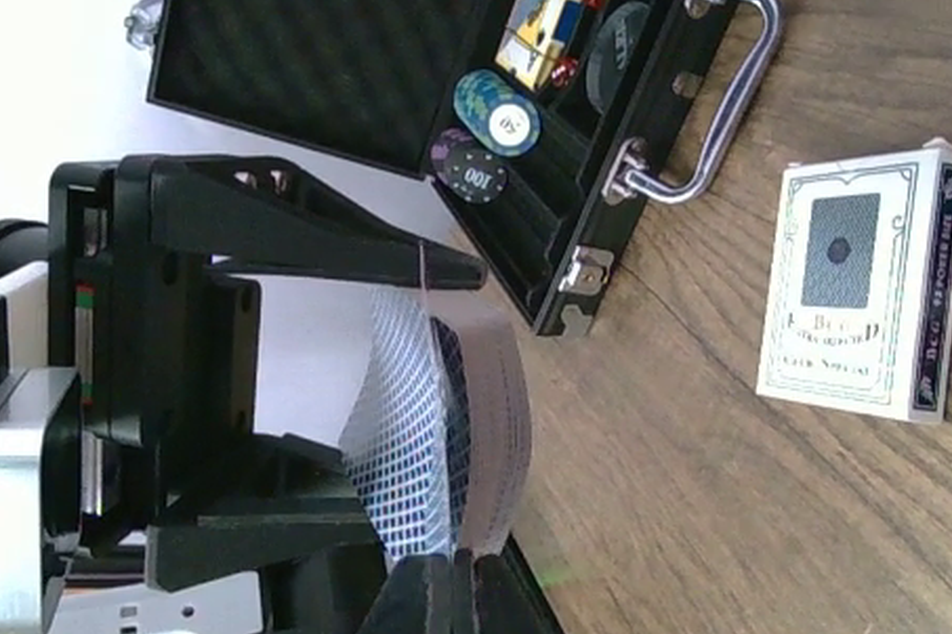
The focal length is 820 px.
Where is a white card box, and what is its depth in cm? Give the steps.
Position in the image: (858, 324)
Endpoints: (849, 411), (880, 157)
Span in the image = √((880 - 849)² + (411 - 157)²) = 256 px
Physical span ≈ 8.8 cm
Depth = focal length × physical span / span in the image = 820 × 8.8 / 256 = 28.2 cm
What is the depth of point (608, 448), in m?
0.430
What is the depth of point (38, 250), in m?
0.216
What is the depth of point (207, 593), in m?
0.428
